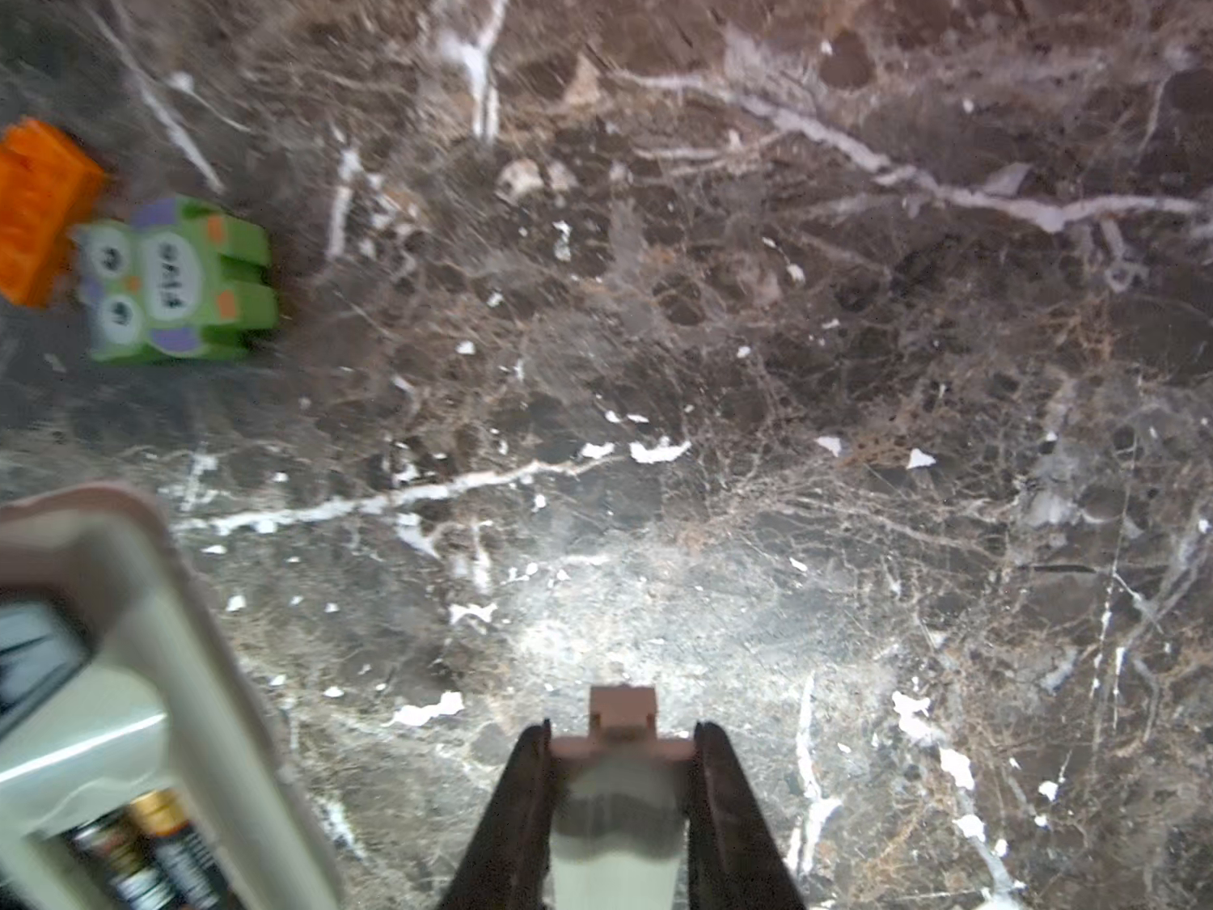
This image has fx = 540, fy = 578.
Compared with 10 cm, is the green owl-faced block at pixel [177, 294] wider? no
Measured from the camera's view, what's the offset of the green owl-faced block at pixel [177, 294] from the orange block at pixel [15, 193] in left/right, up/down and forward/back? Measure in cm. 7.4 cm right, 4.1 cm down, 1.3 cm back
